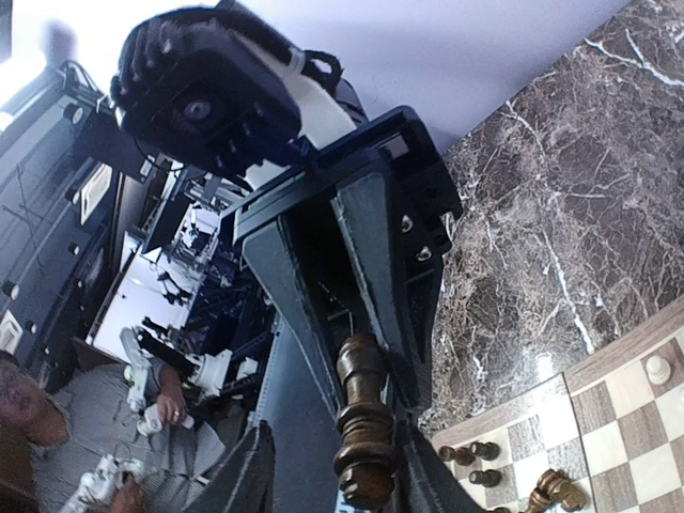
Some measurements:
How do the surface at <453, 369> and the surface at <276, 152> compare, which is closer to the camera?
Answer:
The surface at <276, 152>.
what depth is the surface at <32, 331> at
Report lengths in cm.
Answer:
314 centimetres.
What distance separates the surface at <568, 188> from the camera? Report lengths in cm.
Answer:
33 centimetres.
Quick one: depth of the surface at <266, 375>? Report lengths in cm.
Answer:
81 centimetres.
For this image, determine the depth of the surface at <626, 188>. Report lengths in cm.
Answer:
26 centimetres.
